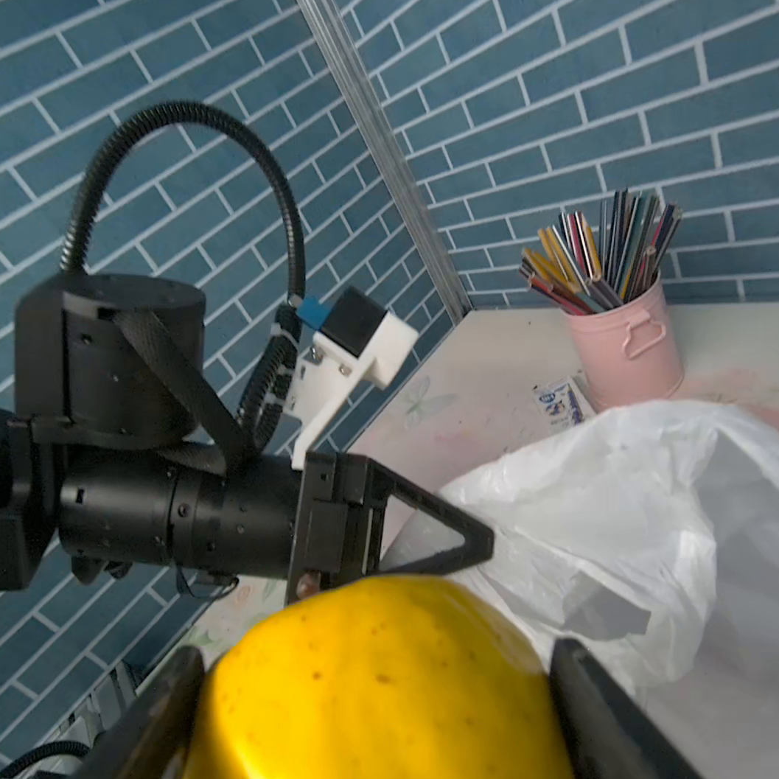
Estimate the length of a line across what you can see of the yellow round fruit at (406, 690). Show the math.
Actual span ≈ 5.9 cm
Endpoints: (201, 690), (548, 690)
Span in the image = 548 − 201 = 347 px
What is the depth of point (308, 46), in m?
0.723
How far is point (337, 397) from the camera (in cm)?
24.0
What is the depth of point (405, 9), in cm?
64.1
